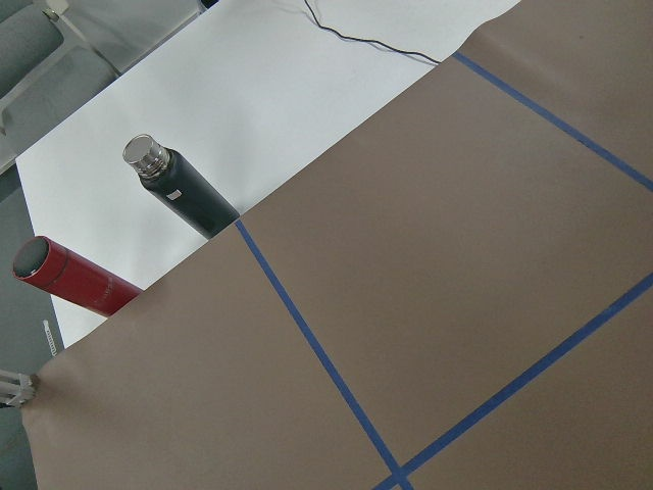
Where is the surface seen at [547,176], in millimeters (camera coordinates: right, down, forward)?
(261, -85, 561)

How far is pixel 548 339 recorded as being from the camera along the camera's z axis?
1.587 ft

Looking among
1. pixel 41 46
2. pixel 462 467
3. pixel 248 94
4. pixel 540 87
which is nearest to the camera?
pixel 462 467

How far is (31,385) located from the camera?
667 mm

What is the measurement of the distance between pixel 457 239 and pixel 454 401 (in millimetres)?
187

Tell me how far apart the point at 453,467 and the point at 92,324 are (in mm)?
623

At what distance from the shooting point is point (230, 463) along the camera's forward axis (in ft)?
1.763

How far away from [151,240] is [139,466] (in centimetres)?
42.3

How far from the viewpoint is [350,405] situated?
522mm

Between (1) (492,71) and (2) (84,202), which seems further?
(2) (84,202)

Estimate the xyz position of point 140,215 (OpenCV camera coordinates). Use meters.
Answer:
(-0.361, -0.062, 0.918)

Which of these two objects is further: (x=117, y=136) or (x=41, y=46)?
(x=41, y=46)

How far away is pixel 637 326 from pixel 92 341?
0.678 m

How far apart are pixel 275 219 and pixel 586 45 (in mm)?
474

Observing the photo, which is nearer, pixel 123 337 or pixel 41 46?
pixel 123 337

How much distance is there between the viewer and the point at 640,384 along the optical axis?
0.440 m

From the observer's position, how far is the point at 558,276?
0.508 meters

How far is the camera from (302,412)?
0.535 metres

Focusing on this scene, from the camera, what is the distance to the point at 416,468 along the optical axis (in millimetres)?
473

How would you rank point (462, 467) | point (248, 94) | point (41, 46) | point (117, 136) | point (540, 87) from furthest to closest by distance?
1. point (41, 46)
2. point (117, 136)
3. point (248, 94)
4. point (540, 87)
5. point (462, 467)

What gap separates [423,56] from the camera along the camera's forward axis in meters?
0.853

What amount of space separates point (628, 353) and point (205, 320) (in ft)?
1.592

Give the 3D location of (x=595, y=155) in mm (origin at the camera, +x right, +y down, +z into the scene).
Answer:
(313, -107, 552)
